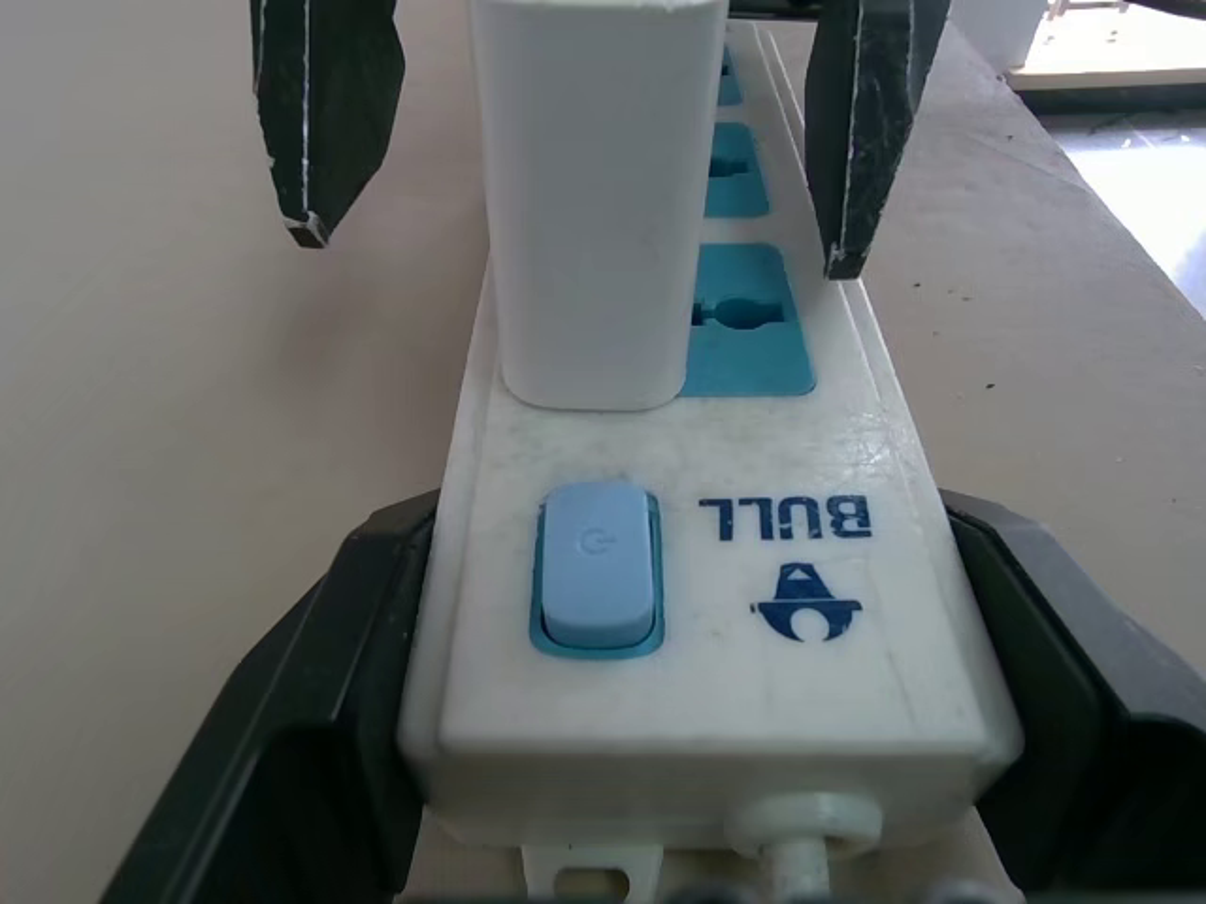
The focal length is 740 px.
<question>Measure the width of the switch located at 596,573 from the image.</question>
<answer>approximately 1.1 cm</answer>
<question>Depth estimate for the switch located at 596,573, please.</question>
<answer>approximately 7.2 cm</answer>
